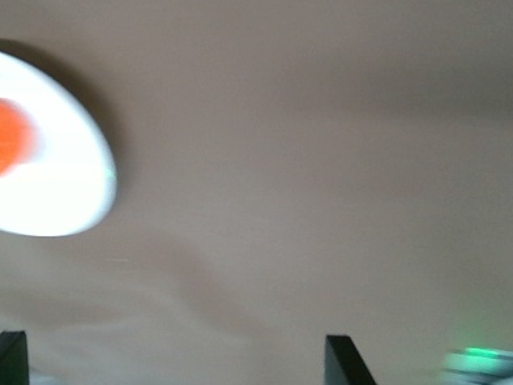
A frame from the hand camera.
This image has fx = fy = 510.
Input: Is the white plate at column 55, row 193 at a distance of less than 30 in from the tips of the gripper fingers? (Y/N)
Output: Y
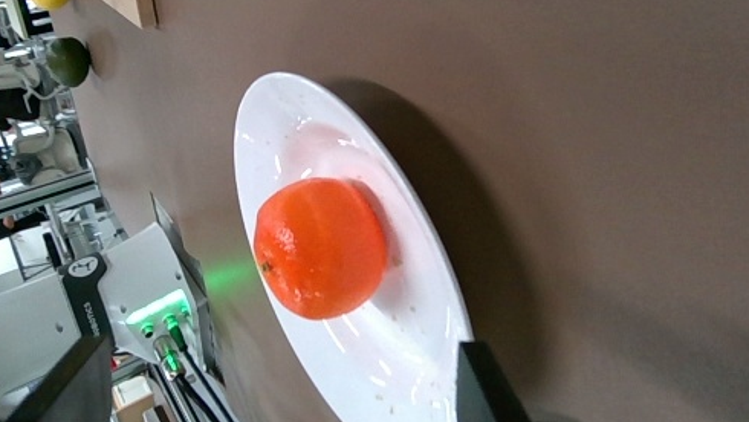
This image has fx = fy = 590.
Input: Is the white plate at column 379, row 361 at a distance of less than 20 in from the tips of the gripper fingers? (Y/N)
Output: Y
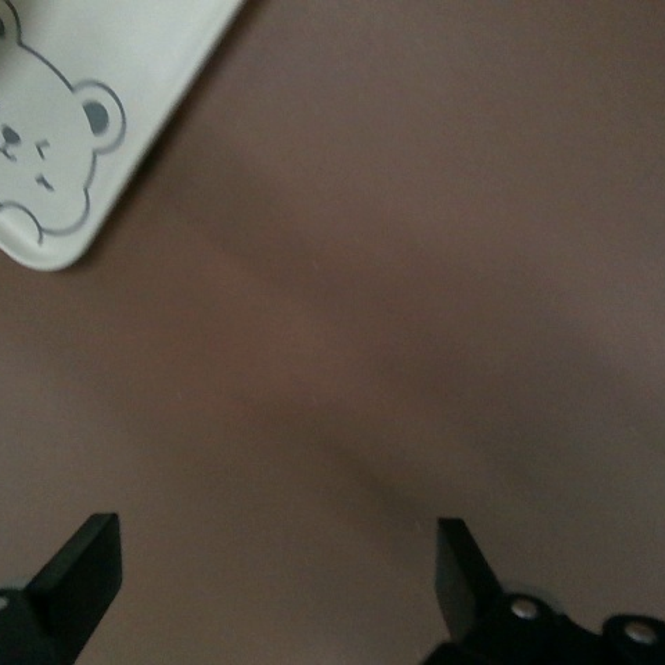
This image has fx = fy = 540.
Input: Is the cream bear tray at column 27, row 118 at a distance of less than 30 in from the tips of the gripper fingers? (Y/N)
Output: Y
